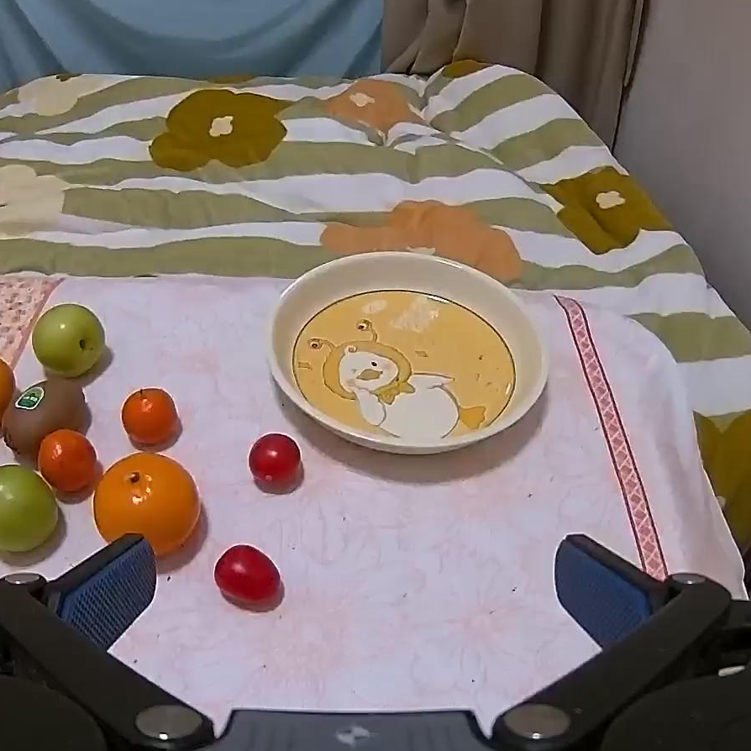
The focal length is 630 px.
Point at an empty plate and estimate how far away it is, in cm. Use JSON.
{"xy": [526, 370], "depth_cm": 44.6}
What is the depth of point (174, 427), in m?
0.41
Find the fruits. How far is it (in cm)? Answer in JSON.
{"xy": [62, 420], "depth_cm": 38.7}
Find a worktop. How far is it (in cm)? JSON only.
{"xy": [424, 590], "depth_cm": 34.7}
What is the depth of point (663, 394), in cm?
43.6
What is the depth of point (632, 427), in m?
0.44
